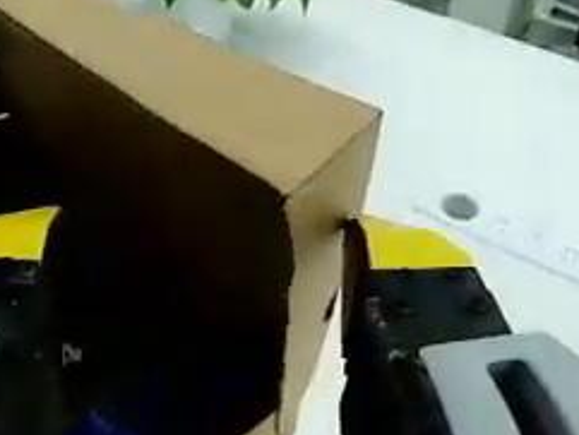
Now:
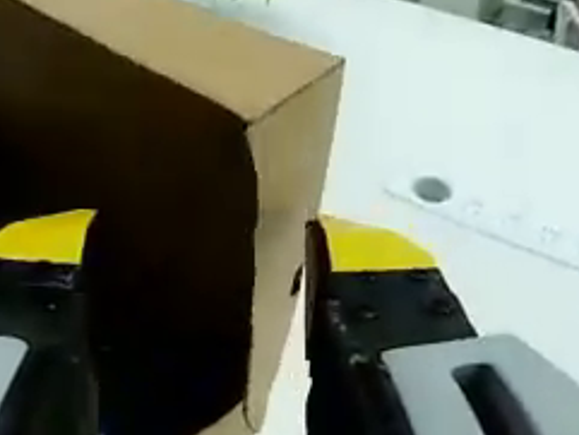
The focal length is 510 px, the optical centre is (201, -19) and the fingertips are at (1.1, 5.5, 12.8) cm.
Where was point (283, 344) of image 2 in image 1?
[315, 366]
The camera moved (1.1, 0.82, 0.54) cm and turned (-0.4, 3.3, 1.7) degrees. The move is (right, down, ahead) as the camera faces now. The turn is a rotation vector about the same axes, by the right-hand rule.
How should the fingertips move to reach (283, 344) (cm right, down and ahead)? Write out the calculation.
Same point in image 1: (315, 366)
Lens distortion: too large to triangulate
Estimated depth ≈ 16.1 cm
Right of the camera ≈ 3.2 cm
Down from the camera ≈ 14.3 cm
Offset = (right, down, depth) - fingertips = (3.2, 14.3, 16.1) - (1.1, 5.5, 12.8) = (2.1, 8.8, 3.3) cm
Between the fingers? no
